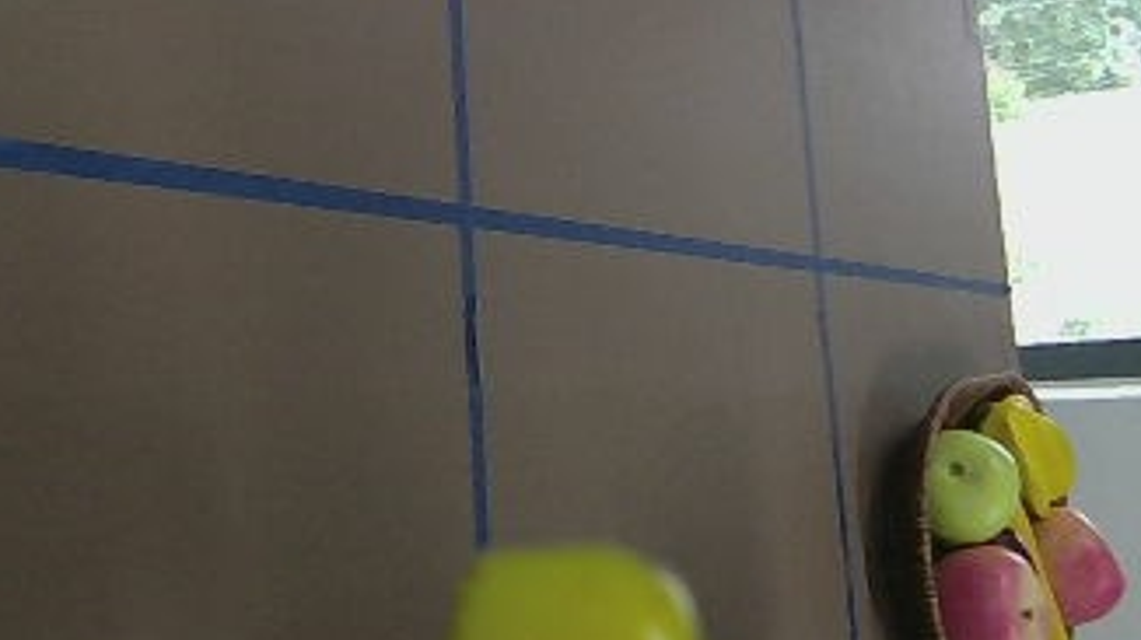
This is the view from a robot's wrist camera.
the green apple at (967, 470) width (real): 59 mm.
viewer distance to the green apple at (967, 470): 1026 mm.
